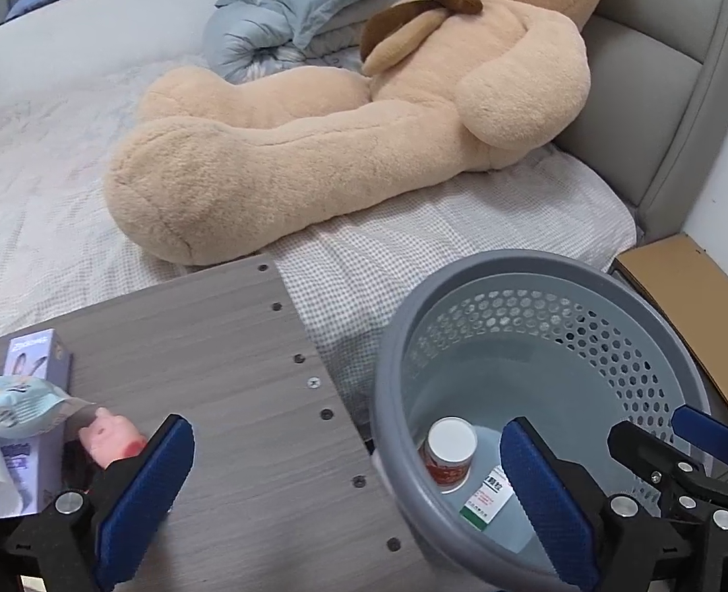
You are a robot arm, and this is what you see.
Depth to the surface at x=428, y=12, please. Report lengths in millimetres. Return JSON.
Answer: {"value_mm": 630}
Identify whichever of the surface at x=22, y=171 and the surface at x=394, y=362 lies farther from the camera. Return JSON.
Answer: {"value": "surface at x=22, y=171"}
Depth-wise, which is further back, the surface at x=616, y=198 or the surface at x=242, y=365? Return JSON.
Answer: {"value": "surface at x=616, y=198"}
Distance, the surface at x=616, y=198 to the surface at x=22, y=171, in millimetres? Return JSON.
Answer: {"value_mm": 1305}
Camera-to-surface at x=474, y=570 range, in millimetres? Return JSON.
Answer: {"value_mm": 165}
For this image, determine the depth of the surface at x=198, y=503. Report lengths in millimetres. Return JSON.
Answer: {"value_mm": 195}
